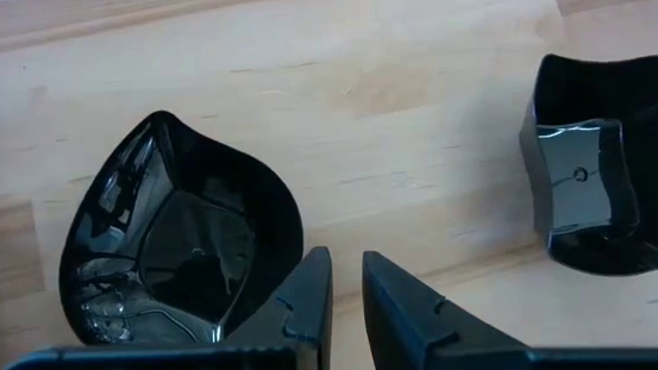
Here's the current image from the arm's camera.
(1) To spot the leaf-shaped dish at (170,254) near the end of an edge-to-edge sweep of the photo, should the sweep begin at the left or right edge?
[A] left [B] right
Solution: [B] right
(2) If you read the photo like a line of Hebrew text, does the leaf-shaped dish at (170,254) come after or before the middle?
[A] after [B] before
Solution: [A] after
